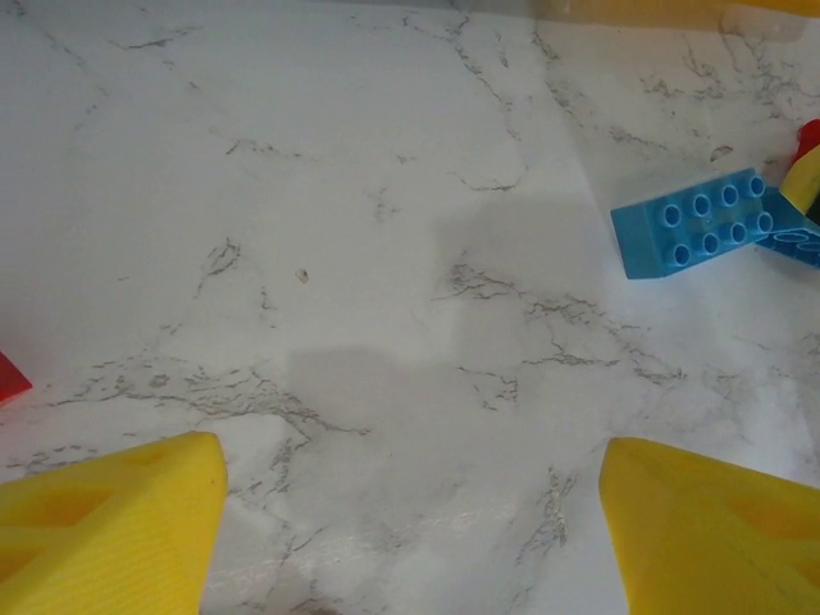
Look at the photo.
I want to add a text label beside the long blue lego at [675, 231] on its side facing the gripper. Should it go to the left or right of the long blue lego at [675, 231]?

left

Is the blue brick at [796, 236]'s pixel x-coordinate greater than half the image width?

yes

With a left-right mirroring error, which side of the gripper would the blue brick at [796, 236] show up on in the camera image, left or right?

left

